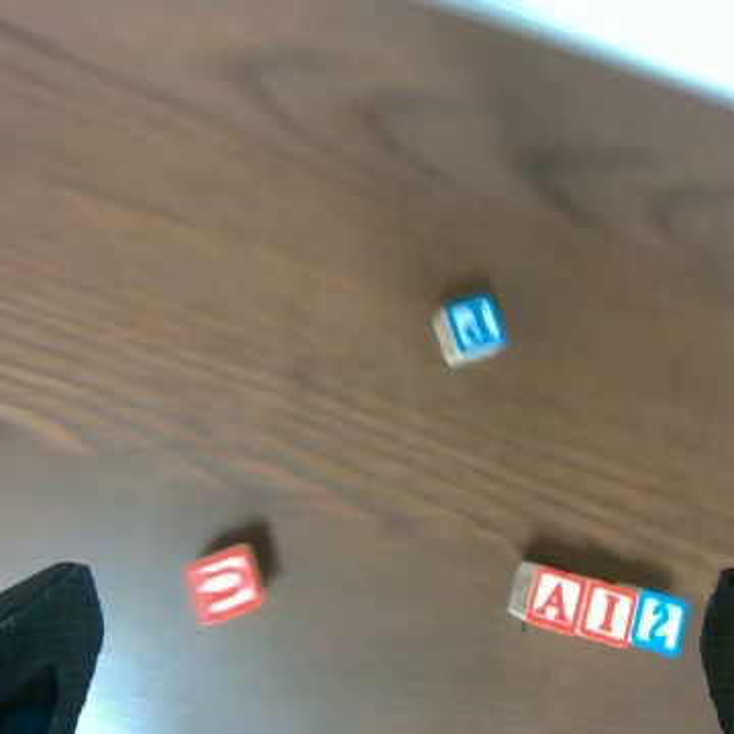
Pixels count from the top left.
* **TCP advance needed to reach the block at (225, 588):** 7.0 in
* **measured fingertip distance to the blue-faced cube at (469, 327):** 11.4 in
* **lateral gap from the jaws to the block at (225, 588):** left 3.4 in
